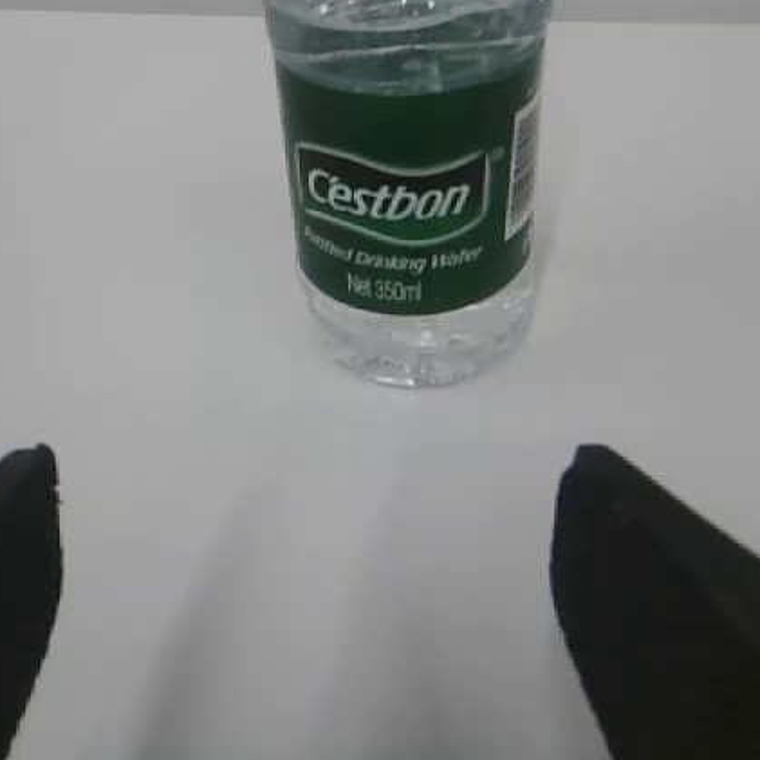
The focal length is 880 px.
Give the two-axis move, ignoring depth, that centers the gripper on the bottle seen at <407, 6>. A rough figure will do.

1 inch to the right and 2 inches up

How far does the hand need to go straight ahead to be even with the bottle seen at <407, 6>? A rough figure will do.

3 inches

